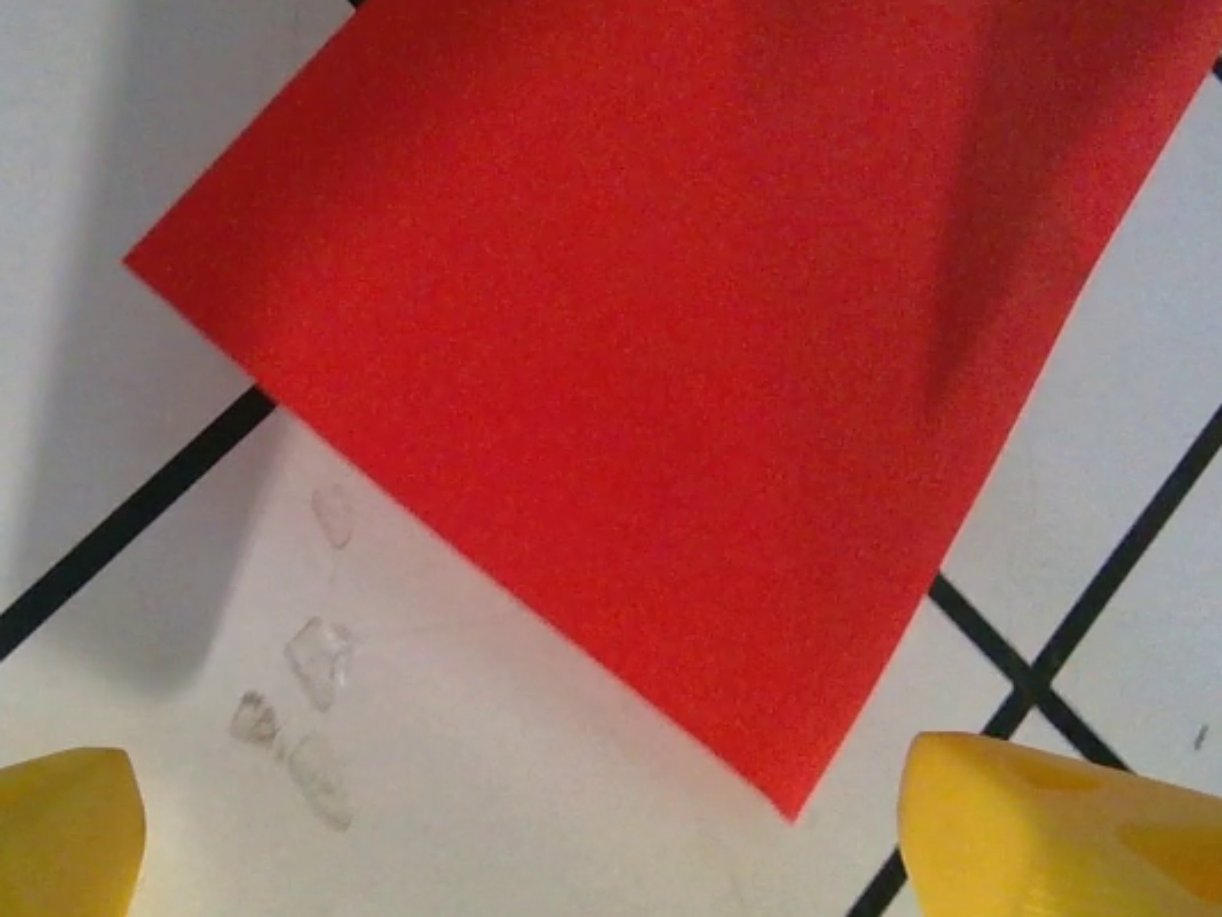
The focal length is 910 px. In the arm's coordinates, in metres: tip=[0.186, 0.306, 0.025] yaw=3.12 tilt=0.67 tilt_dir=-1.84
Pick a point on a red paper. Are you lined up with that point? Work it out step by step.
Red paper: at (679, 310)
Going straight down, the gripper lands at: (488, 768)
Gap right in the image ≈ 0.025 m
Gap up in the image ≈ 0.057 m
Image right, in the arm's axes = (cos(yaw), sin(yaw)) = (cos(3.12), sin(3.12)) = (-1.000, 0.022)
Image up, in the arm's axes = (-sin(yaw), cos(yaw)) = (-0.022, -1.000)
Move = gap right × image right + gap up × image up = 0.025 × (-1.000, 0.022) + 0.057 × (-0.022, -1.000) = (-0.026, -0.056) m
New position = tip + move = (0.186, 0.306) + (-0.026, -0.056) = (0.160, 0.250) m
Length of the move = √((-0.026)² + (-0.056)²) = 0.062 m
Lined up (within 0.02 m)? 0.062 ≥ 0.02, so no
